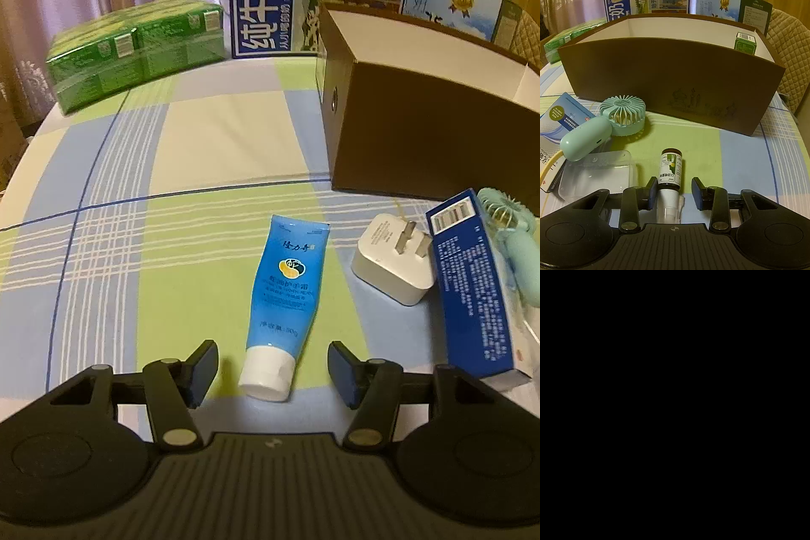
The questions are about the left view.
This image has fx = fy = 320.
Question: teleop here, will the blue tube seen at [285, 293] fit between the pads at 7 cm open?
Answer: Yes.

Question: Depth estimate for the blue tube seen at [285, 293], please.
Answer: It's roughly 20.0 cm from the lens.

